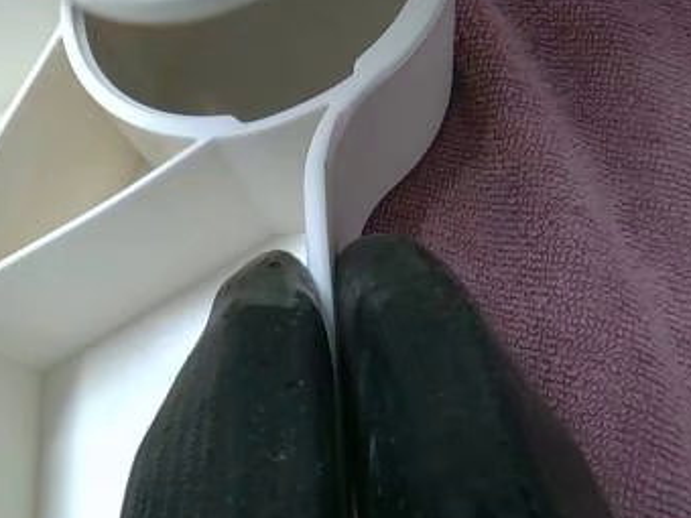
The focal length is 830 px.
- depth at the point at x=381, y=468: 0.064 m
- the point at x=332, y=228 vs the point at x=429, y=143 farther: The point at x=429, y=143
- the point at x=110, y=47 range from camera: 0.129 m
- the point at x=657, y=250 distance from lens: 0.123 m
